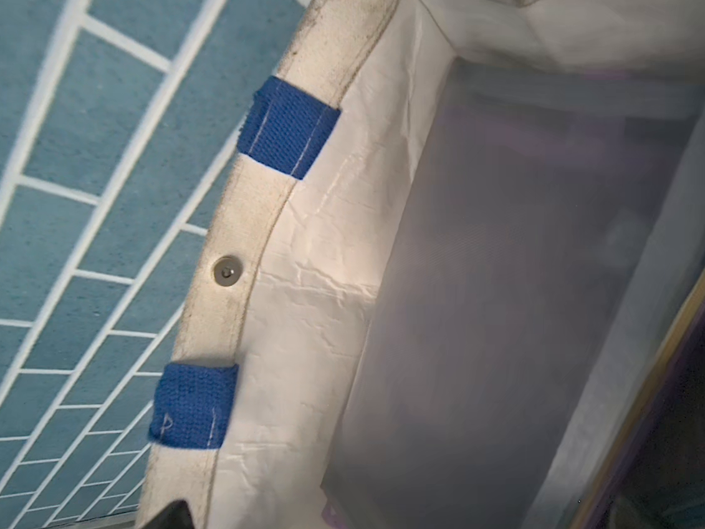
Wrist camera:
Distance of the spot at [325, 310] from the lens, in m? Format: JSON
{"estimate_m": 0.256}
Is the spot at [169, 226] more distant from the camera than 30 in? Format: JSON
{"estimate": false}
